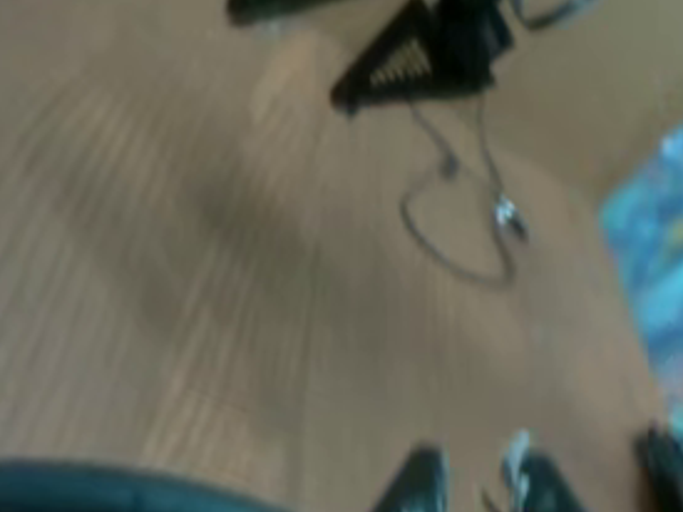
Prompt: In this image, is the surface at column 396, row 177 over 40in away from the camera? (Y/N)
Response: N

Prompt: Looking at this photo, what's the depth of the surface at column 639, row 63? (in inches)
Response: That's 33.3in.

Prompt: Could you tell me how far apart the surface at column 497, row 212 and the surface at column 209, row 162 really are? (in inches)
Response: Looks like 12.4in.

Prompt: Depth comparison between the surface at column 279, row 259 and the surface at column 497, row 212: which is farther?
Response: The surface at column 497, row 212 is deeper.

